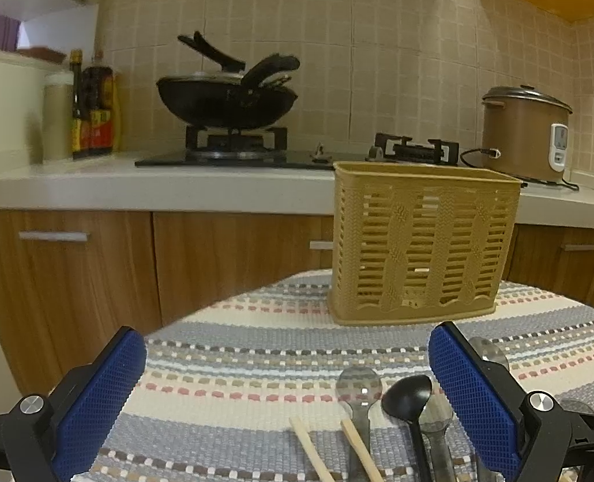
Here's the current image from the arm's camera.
Operator: Distance of pixel (x=275, y=475) from the lens?
Robot: 17.3cm.
Operator: Depth estimate for pixel (x=275, y=236), please.
Robot: 50.0cm.
Operator: Which is the closer of the two, pixel (x=118, y=185) or pixel (x=405, y=341)?
Robot: Pixel (x=405, y=341).
Operator: what is distance of pixel (x=34, y=165) to the camera
Robot: 61.5cm.
Operator: Camera-to-pixel (x=213, y=182) range?
Robot: 45.6cm.
